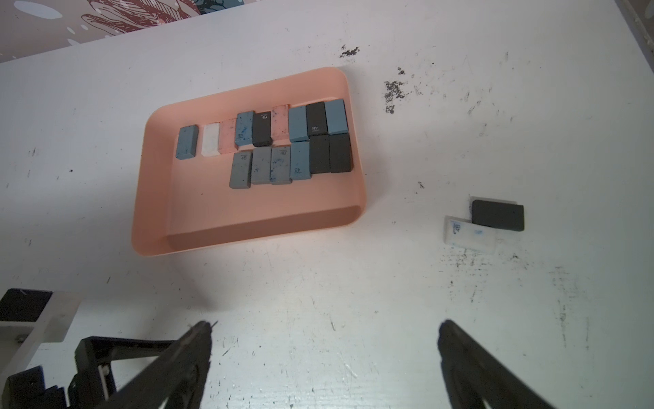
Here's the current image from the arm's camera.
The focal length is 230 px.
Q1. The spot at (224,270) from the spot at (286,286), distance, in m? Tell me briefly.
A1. The distance of the spot at (224,270) from the spot at (286,286) is about 0.081 meters.

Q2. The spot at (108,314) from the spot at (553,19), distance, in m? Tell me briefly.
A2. The distance of the spot at (108,314) from the spot at (553,19) is about 0.664 meters.

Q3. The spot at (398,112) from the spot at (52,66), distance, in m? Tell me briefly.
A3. The distance of the spot at (398,112) from the spot at (52,66) is about 0.645 meters.

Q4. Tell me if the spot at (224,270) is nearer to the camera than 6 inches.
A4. Nope.

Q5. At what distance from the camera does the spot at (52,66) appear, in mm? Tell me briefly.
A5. The range from the camera to the spot at (52,66) is 437 millimeters.

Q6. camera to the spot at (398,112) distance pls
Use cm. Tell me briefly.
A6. In this image, the depth of the spot at (398,112) is roughly 29.5 centimeters.

